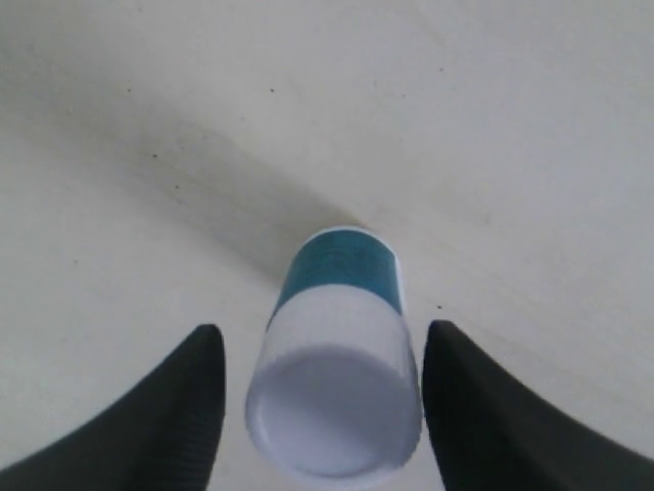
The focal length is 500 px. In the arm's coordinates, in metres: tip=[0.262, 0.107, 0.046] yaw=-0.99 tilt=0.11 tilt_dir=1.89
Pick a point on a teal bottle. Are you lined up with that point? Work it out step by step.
Teal bottle: pixel (340, 307)
Going straight down, the gripper lands at: (323, 358)
Offset right in the image ≈ 0.004 m
Offset up in the image ≈ 0.015 m
Image right, in the arm's axes = (cos(yaw), sin(yaw)) = (cos(-0.99), sin(-0.99)) = (0.549, -0.836)
Image up, in the arm's axes = (-sin(yaw), cos(yaw)) = (0.836, 0.549)
Move = offset right × image right + offset up × image up = 0.004 × (0.549, -0.836) + 0.015 × (0.836, 0.549) = (0.015, 0.005) m
Goal = tip + move = (0.262, 0.107) + (0.015, 0.005) = (0.277, 0.112) m
Length of the move = √(0.015² + 0.005²) = 0.016 m
Lined up (within 0.02 m)? 0.016 < 0.02, so yes
